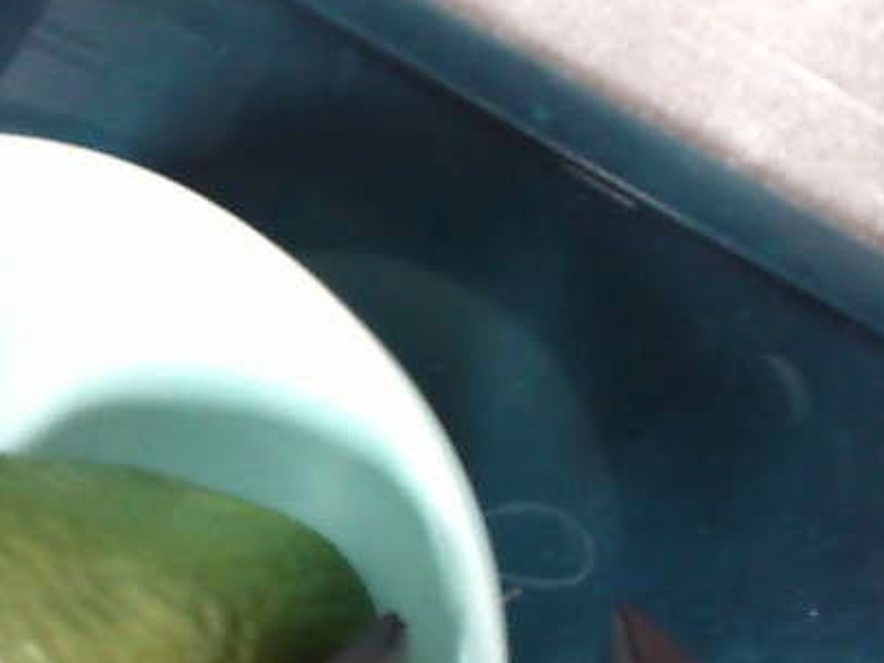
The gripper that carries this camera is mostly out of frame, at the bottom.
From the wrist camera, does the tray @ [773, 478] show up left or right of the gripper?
right
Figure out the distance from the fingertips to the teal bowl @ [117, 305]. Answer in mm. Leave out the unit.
69
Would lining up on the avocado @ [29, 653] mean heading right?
no
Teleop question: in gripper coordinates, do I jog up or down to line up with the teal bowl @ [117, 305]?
up
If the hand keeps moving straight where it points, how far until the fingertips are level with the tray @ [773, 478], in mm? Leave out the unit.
29
